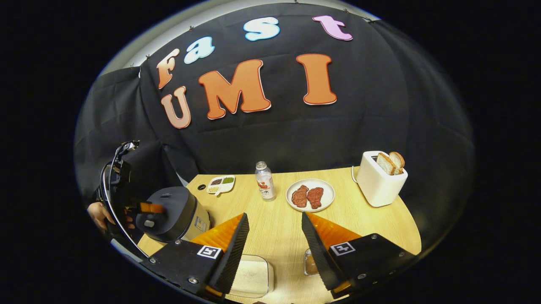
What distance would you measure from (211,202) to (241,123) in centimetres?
46.8

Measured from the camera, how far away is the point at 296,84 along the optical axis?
1.707 ft

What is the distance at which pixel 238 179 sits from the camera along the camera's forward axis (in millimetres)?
747

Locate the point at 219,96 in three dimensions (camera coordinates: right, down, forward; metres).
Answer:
(-0.262, -0.337, 0.594)

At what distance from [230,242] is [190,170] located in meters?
1.01

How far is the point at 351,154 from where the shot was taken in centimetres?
63.6

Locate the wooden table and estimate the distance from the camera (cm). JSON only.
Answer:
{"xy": [279, 228], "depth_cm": 39.5}

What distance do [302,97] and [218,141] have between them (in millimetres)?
520

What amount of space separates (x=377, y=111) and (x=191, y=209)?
0.90 metres

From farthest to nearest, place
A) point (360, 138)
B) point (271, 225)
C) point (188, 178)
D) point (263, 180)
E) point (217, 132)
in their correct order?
1. point (188, 178)
2. point (217, 132)
3. point (360, 138)
4. point (263, 180)
5. point (271, 225)

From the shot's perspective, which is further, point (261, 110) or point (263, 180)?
point (261, 110)

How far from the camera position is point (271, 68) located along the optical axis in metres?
0.49

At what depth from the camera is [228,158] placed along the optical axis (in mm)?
779

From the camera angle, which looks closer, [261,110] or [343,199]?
[343,199]

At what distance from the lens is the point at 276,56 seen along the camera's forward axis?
1.513 ft

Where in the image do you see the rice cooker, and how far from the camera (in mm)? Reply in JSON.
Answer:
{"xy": [175, 213], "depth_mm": 272}

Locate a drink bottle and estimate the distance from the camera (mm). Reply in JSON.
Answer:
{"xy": [265, 180], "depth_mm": 489}

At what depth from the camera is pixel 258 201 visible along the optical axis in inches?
21.51

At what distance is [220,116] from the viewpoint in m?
0.65

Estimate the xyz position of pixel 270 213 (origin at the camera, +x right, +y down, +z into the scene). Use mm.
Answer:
(-2, 251, 473)
